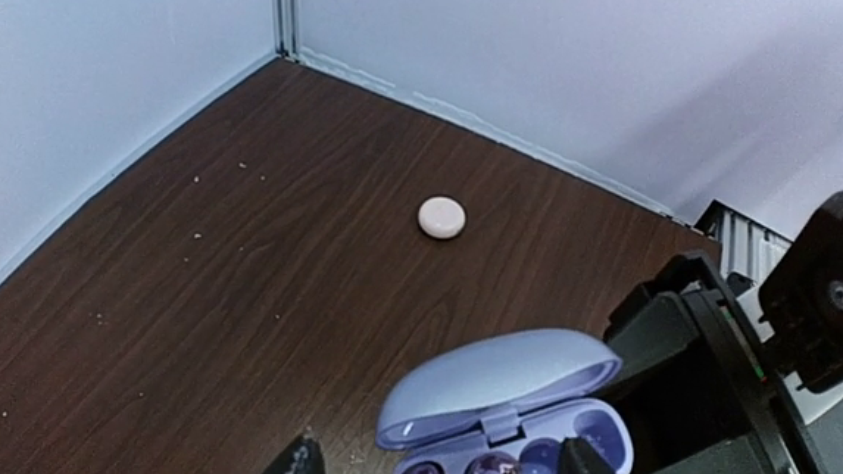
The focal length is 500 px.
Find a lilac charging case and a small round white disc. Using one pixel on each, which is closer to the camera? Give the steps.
Lilac charging case: at (508, 393), depth ≈ 10.5 cm
Small round white disc: at (440, 214), depth ≈ 52.5 cm
Depths: 10.5 < 52.5
Closer: lilac charging case
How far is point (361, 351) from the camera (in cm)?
42.8
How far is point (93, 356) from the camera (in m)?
0.377
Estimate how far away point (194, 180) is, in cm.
53.9
